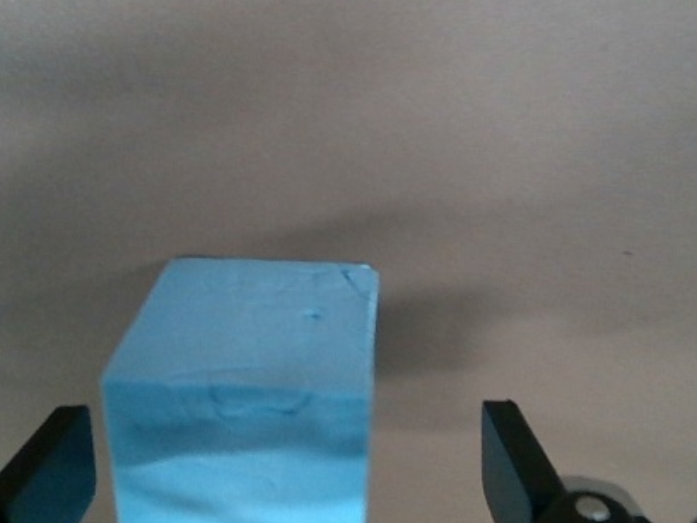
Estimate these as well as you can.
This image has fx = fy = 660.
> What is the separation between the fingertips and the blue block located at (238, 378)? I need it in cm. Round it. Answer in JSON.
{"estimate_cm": 3}
